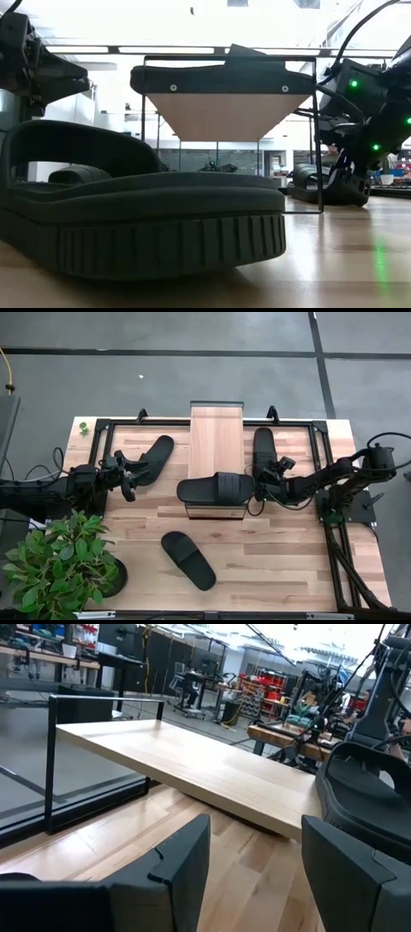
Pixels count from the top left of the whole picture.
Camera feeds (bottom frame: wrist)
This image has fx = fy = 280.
Of the two, the spot at pixel x=1, y=763 and the spot at pixel x=122, y=842, which is closest to the camera?
Answer: spot at pixel x=122, y=842
Is the spot at pixel x=60, y=814 nearer the camera than the spot at pixel x=131, y=779 is?
Answer: yes
Pick the nearer of the spot at pixel x=107, y=740 and the spot at pixel x=328, y=836.
Answer: spot at pixel x=328, y=836
How far off is the spot at pixel x=102, y=845 from whoever took this picture? Use inches. Leave out the unit.
Answer: 15.2
